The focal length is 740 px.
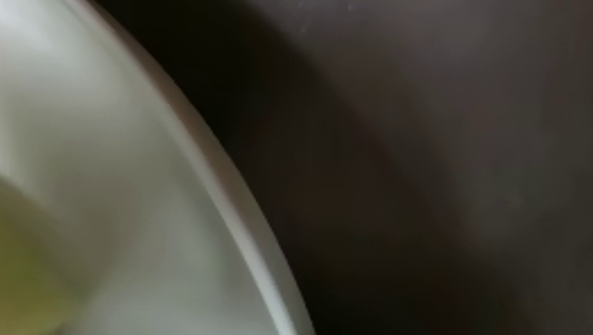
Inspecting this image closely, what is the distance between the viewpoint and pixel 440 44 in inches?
3.37

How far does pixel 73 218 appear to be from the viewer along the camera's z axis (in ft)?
0.348

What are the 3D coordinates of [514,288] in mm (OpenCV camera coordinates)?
(27, 15, 86)

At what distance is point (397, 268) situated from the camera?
92mm

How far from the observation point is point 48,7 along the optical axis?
0.338ft

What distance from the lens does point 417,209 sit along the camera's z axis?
9.0 centimetres

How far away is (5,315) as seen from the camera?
0.104m

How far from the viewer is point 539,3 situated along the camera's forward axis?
0.081 metres

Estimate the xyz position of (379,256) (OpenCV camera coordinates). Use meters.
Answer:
(0.011, 0.011, 0.093)

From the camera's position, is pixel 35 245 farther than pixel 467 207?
Yes

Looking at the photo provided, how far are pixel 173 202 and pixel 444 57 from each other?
40 millimetres

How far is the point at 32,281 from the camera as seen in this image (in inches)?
4.22

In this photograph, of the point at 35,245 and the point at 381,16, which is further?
the point at 35,245

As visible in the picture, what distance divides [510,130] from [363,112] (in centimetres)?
1.8

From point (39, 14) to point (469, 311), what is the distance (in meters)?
0.070

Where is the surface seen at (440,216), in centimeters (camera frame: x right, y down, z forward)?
(1.8, 0.6, 8.9)

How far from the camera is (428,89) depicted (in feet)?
0.285

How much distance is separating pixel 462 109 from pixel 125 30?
0.047 meters
